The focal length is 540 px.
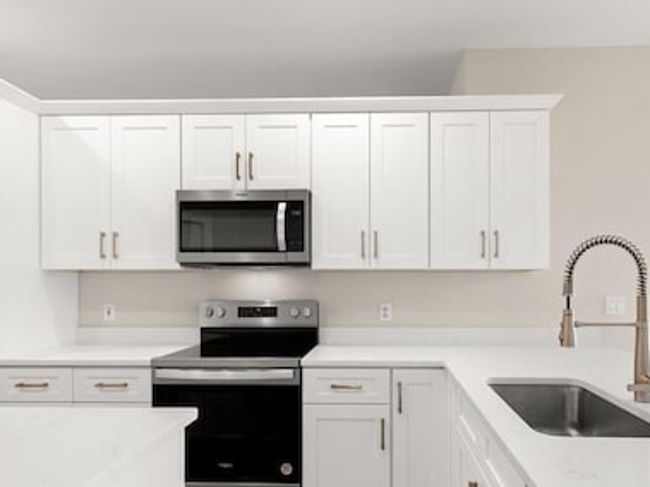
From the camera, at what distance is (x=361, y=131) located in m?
3.09

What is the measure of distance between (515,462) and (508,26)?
8.41 ft

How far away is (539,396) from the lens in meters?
1.93

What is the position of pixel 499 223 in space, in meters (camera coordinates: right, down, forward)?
(0.97, -0.11, 2.96)

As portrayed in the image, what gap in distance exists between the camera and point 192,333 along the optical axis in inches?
134

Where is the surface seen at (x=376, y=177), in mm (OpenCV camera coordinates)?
(296, -362, 3063)

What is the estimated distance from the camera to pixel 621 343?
3049 mm

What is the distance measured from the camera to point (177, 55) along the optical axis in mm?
3404

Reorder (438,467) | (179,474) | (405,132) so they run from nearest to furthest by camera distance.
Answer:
1. (179,474)
2. (438,467)
3. (405,132)

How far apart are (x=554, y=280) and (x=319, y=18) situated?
6.49ft

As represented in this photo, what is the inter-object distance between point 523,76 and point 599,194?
83 cm

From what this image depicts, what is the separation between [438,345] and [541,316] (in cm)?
65

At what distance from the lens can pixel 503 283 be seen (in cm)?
321

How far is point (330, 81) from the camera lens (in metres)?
3.66

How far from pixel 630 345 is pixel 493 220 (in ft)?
3.75

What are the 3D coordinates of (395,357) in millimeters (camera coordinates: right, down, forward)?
(366, 589, 2730)

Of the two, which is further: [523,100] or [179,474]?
[523,100]

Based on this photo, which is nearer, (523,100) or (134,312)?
(523,100)

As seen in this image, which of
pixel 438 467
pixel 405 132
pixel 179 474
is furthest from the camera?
pixel 405 132

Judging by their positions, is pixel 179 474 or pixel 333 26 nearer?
pixel 179 474

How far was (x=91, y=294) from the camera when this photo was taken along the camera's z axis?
11.6ft

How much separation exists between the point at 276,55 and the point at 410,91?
99 cm

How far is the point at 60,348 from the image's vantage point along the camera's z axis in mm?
3260
